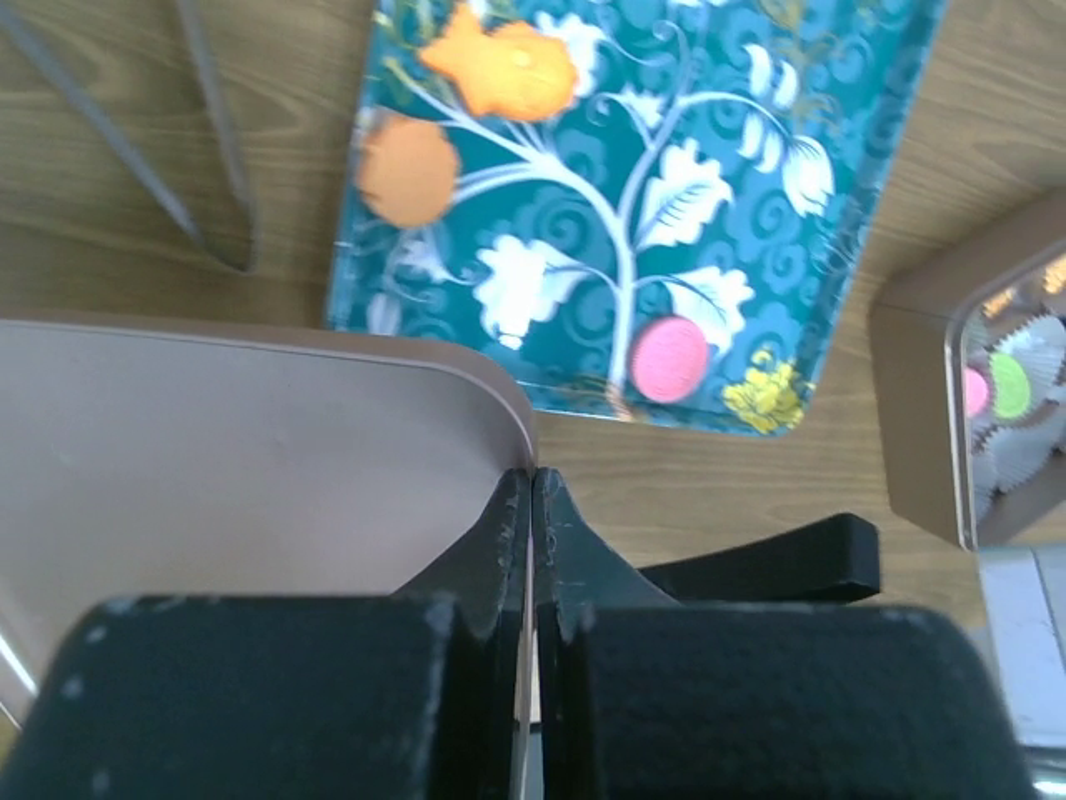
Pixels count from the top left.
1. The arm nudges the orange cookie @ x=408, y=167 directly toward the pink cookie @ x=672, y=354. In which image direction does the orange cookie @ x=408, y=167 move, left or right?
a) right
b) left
a)
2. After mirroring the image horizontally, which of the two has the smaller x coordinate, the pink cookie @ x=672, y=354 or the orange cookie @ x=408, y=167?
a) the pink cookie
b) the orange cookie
a)
